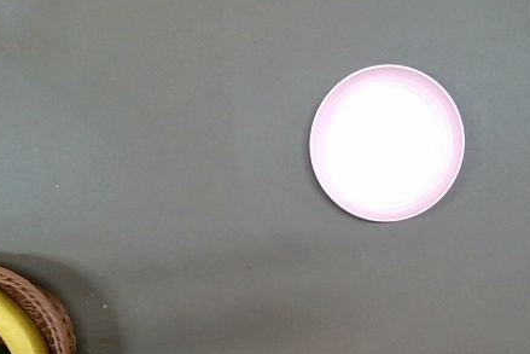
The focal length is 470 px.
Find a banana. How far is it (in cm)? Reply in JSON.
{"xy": [12, 324], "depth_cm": 61.1}
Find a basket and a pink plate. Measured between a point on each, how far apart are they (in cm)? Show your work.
Basket: pixel (39, 303), depth ≈ 59.3 cm
Pink plate: pixel (388, 131), depth ≈ 60.7 cm
Gap in the image plane ≈ 50.0 cm
Depth gap = 60.7 - 59.3 = 1.4 cm
Straight-line distance = √(gap in the image plane² + depth gap²) = √(50.0² + 1.4²) = 50.0 cm
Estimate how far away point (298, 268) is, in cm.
64.6
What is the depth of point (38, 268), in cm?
66.1
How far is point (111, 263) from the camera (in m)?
0.656
